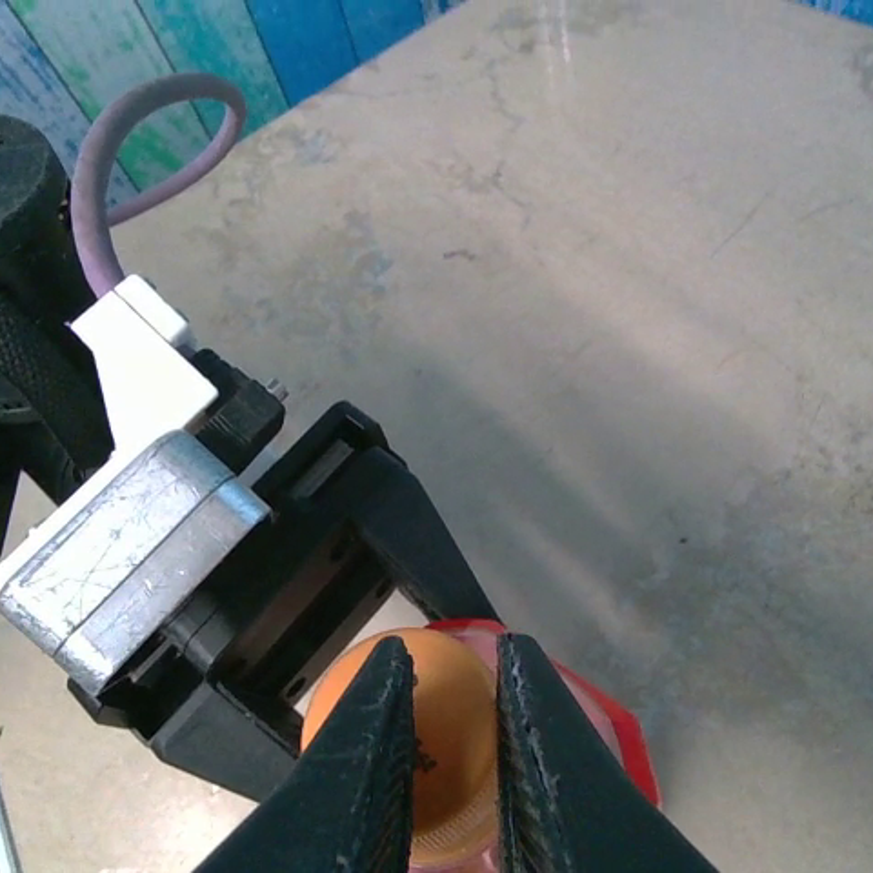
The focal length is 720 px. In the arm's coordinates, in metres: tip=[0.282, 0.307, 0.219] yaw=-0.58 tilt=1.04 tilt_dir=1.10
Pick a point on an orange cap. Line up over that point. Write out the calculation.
Orange cap: pixel (455, 719)
Going straight down, the gripper lands at: (464, 683)
Gap right in the picture ≈ -0.001 m
Gap up in the picture ≈ -0.004 m
Picture right, in the arm's axes = (cos(yaw), sin(yaw)) = (cos(-0.58), sin(-0.58)) = (0.836, -0.548)
Picture up, in the arm's axes = (-sin(yaw), cos(yaw)) = (0.548, 0.836)
Move = gap right · picture right + gap up · picture up = -0.001 · (0.836, -0.548) + (-0.004) · (0.548, 0.836) = (-0.003, -0.003) m
New position = tip + move = (0.282, 0.307) + (-0.003, -0.003) = (0.279, 0.304) m
Distance to move = √((-0.003)² + (-0.003)²) = 0.004 m
Lined up already (within 0.02 m)? 0.004 < 0.02, so yes
